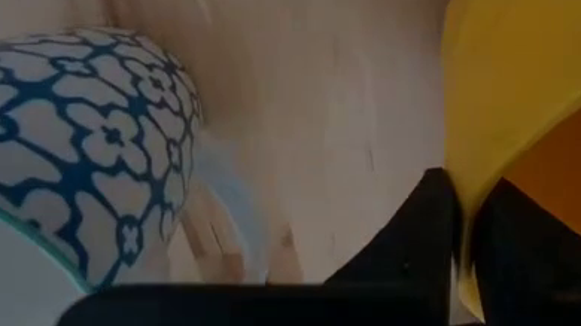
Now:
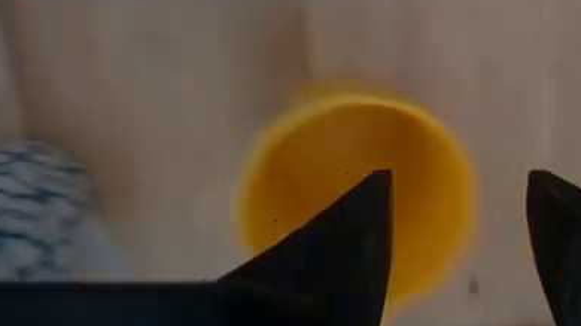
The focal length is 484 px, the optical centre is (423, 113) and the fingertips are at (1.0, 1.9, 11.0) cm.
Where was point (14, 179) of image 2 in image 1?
[98, 81]
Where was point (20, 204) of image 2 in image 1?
[109, 120]
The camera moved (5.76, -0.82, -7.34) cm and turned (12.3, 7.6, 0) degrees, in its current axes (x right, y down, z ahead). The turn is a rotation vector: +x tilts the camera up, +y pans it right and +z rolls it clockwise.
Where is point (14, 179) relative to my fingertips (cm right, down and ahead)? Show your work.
Same point in image 1: (98, 81)
Lens distortion: small, but the shift is too small to rely on once the turn is undone
Estimated depth ≈ 19.1 cm
Right of the camera ≈ -16.4 cm
Down from the camera ≈ 2.7 cm
Offset = (right, down, depth) − fingertips = (-16.4, 2.7, 19.1) − (1.0, 1.9, 11.0) = (-17.4, 0.8, 8.1) cm
Is that point where the fingertips would close? no
